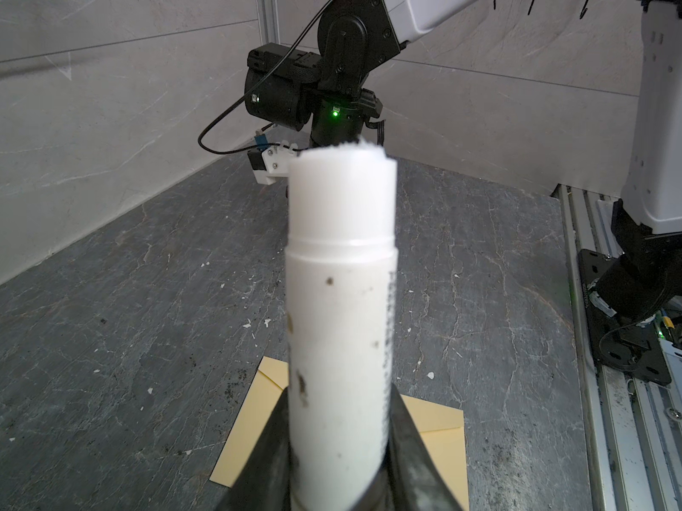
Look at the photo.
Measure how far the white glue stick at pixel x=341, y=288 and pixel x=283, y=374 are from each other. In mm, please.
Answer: 294 mm
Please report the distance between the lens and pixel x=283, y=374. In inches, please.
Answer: 12.5 in
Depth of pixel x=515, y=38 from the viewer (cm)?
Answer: 50.6 cm
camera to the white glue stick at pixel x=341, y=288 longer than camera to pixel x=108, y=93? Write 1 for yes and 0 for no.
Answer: 0
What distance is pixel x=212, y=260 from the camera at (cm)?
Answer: 43.3 cm
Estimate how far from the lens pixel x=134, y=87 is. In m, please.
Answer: 0.481 m
